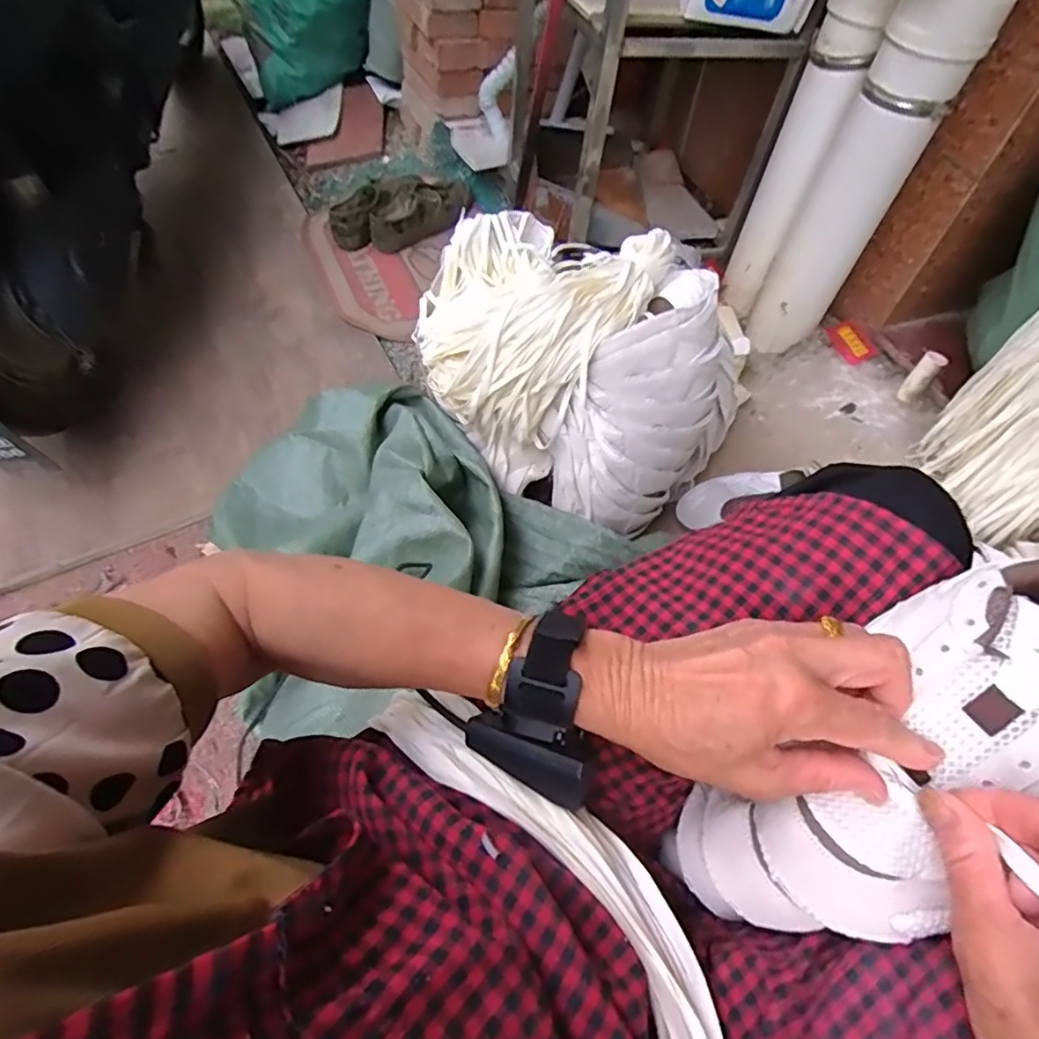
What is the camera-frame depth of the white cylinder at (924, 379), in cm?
91.2
